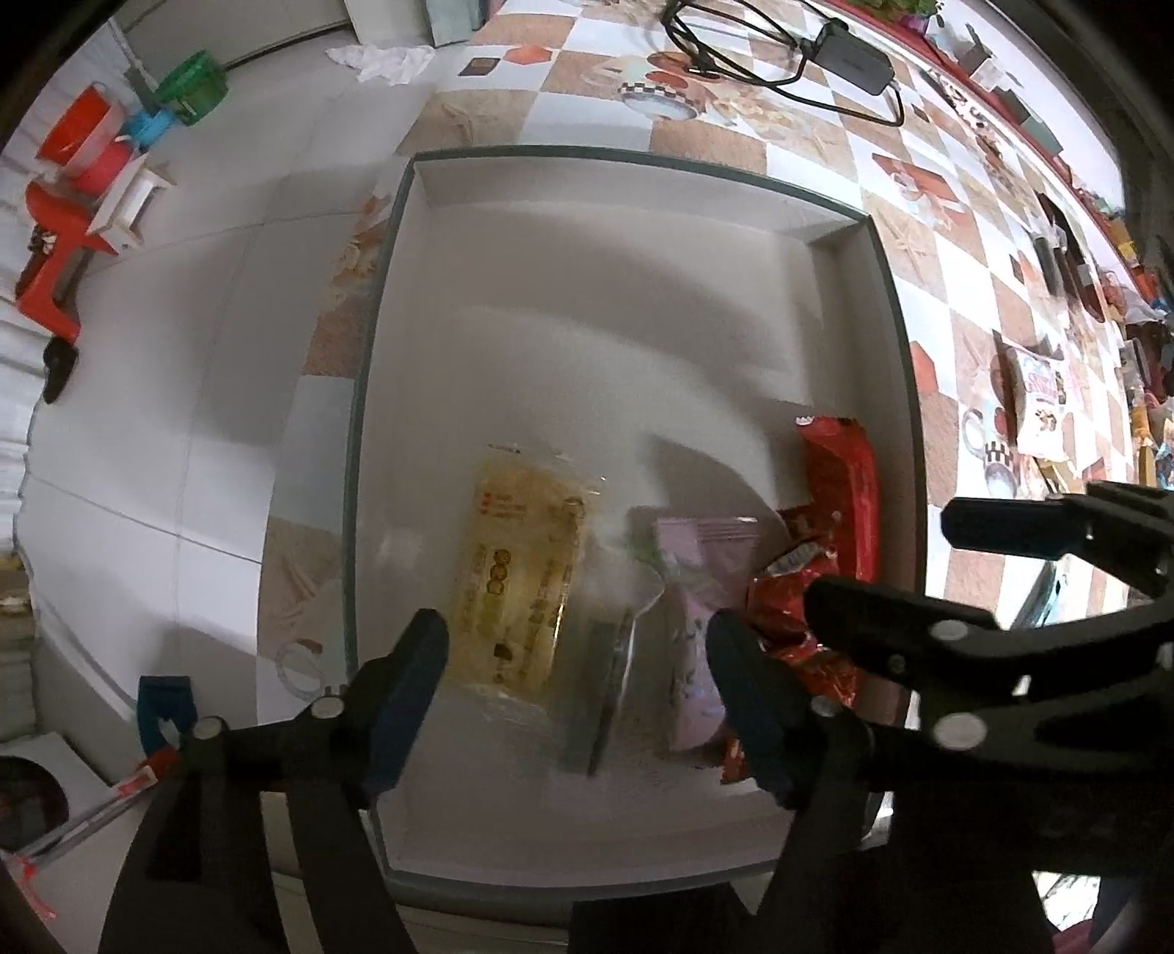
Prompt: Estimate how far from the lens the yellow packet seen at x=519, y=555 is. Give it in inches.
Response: about 5.9 inches

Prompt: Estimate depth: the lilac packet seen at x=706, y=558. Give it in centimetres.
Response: about 15.9 centimetres

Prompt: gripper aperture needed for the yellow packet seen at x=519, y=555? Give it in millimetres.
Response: about 38 millimetres

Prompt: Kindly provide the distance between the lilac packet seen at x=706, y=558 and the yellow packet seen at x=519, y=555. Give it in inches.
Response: about 2.6 inches

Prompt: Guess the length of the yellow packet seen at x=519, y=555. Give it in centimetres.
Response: about 8.0 centimetres

